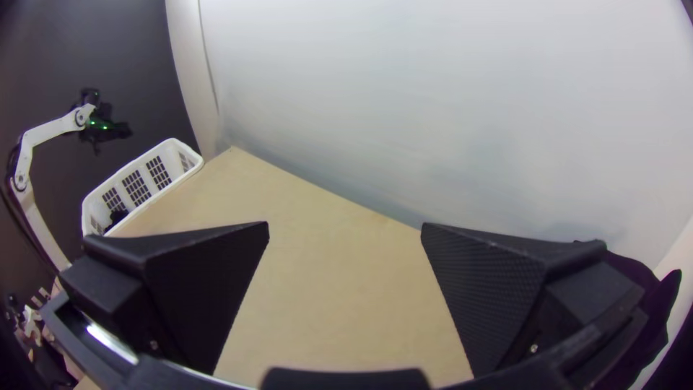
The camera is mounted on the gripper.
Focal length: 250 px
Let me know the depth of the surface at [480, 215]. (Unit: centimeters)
About 54.8 centimeters

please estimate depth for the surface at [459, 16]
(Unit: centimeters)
About 36.3 centimeters

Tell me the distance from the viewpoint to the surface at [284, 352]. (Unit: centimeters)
About 31.4 centimeters

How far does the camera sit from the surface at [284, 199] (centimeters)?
About 61.2 centimeters

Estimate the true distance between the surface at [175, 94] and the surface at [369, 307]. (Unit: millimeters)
About 1674 millimeters

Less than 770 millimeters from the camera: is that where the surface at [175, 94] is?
No

